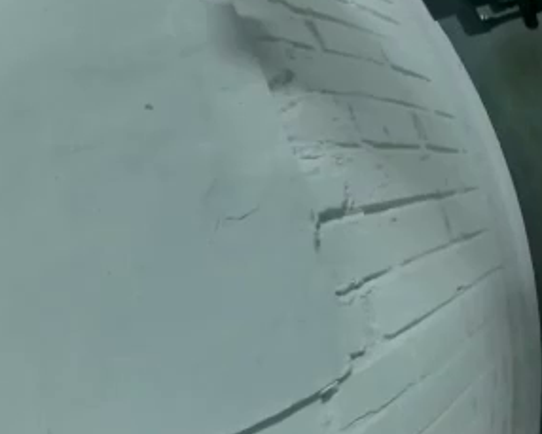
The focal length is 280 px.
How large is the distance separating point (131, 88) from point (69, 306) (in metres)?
0.149

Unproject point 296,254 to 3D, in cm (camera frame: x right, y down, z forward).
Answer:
(1.9, 2.8, 21.2)

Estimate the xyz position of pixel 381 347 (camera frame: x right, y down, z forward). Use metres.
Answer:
(0.104, 0.114, 0.233)

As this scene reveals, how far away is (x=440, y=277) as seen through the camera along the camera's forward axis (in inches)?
12.09

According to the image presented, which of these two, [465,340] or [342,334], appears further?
[465,340]

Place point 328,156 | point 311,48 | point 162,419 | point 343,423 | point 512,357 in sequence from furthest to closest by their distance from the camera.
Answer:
point 512,357
point 311,48
point 328,156
point 343,423
point 162,419

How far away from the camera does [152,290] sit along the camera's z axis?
0.154 meters

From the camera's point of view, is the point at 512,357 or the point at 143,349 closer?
the point at 143,349

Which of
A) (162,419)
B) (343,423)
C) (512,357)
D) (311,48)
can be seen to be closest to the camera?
(162,419)

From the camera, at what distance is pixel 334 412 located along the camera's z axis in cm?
19.0

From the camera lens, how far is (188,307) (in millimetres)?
161

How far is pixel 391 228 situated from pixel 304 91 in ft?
0.501

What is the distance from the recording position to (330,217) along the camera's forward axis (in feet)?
0.792

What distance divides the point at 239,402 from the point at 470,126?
1.851ft

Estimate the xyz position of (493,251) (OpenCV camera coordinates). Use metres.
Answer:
(0.358, 0.033, 0.404)

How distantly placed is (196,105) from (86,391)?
201 mm

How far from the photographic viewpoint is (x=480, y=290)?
0.356m

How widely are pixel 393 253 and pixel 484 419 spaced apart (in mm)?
332

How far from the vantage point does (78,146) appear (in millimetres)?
159

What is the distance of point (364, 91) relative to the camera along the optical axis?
32.4 centimetres

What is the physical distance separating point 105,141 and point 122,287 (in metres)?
0.092

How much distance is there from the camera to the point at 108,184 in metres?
0.162
